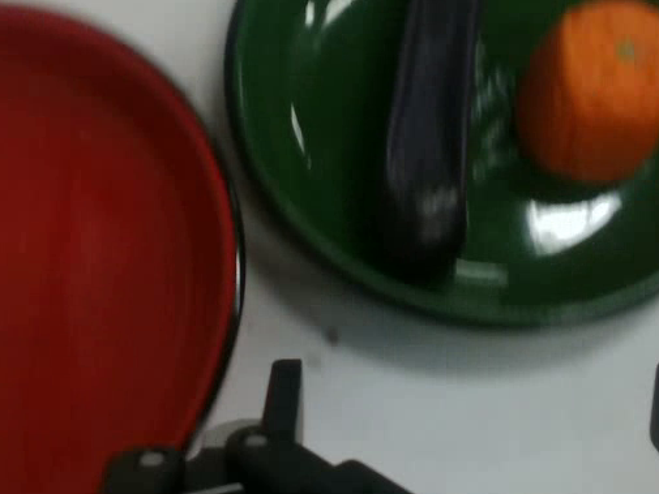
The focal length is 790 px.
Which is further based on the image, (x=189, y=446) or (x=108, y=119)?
(x=108, y=119)

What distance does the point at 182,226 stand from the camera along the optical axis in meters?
0.32

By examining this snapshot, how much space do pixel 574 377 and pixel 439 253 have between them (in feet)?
0.24

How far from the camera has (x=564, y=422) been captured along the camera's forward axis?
30.2 cm

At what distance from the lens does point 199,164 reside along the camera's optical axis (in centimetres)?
30.8

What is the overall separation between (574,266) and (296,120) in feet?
0.44

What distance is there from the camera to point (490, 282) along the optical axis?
0.32 metres

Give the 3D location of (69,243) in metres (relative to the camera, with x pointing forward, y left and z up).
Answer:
(0.330, 0.107, 0.002)

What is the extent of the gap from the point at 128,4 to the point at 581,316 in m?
0.24

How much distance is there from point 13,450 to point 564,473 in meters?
0.21

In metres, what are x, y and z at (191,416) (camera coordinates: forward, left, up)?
(0.282, 0.049, -0.060)

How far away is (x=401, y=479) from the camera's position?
297mm

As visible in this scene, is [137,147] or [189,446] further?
[137,147]

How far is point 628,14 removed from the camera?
1.003 ft

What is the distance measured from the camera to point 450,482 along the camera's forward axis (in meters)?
0.30

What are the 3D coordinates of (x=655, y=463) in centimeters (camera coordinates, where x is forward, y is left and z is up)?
(29.7, -12.2, -8.1)

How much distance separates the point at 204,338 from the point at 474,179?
133 millimetres

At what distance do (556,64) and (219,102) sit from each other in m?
0.14

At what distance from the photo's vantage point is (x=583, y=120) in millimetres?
301

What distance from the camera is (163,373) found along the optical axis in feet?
1.00
